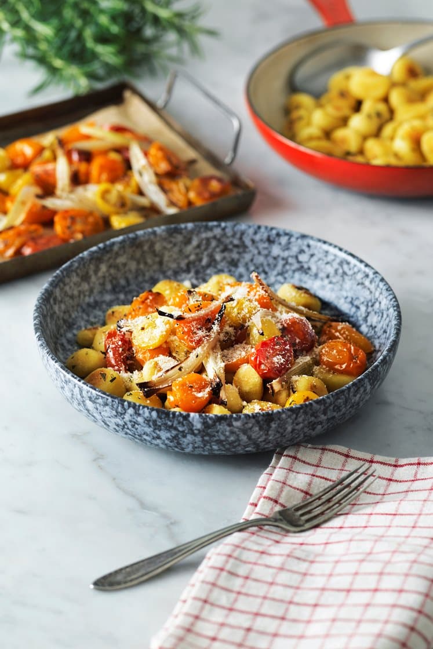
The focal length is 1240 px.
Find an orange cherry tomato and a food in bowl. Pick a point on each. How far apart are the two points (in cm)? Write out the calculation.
Orange cherry tomato: pixel (345, 335), depth ≈ 78.5 cm
Food in bowl: pixel (221, 347), depth ≈ 76.1 cm
Difference across the image ≈ 7.9 cm
Depth difference = 78.5 − 76.1 = 2.4 cm
Straight-line distance = √(difference across the image² + depth difference²) = √(7.9² + 2.4²) = 8.3 cm
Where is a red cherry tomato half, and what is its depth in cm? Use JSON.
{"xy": [272, 357], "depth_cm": 73.1}
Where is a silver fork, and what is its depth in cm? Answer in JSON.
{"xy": [279, 518], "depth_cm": 68.0}
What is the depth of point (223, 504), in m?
0.716
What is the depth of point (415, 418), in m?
0.784
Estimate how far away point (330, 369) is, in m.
0.756
